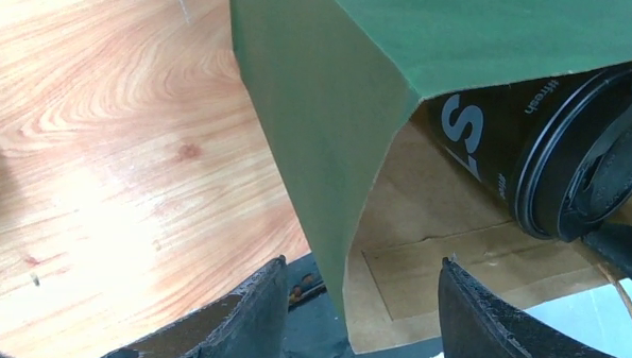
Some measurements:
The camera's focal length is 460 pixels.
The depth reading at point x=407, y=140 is twenty-eight centimetres.
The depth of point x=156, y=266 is thirty-six centimetres.
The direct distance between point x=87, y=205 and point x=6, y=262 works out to six centimetres.
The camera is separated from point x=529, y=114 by eighteen centimetres.
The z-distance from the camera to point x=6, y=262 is thirty-four centimetres.
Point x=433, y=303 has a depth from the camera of nineteen centimetres.
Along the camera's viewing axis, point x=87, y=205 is thirty-five centimetres out.
